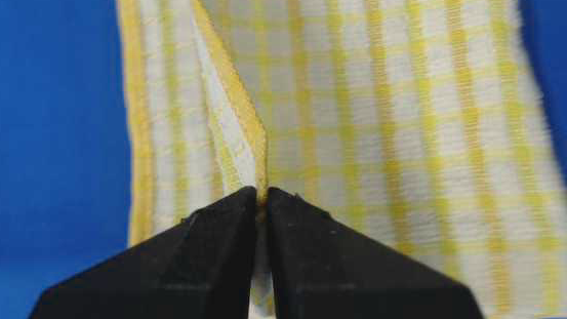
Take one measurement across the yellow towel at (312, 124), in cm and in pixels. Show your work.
Physical size ~ 13.8 cm
Endpoints: (129, 124), (544, 124)
Size in the image = 544 - 129 = 415 px
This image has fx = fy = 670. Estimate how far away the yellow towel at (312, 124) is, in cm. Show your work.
Depth = focal length * physical size / size in the image = 670 * 13.8 / 415 = 22.3 cm
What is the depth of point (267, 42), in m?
0.231
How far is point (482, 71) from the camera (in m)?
0.214
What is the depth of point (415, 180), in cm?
21.1
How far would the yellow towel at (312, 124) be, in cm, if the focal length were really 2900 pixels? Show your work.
Depth = focal length * physical size / size in the image = 2900 * 13.8 / 415 = 96.4 cm
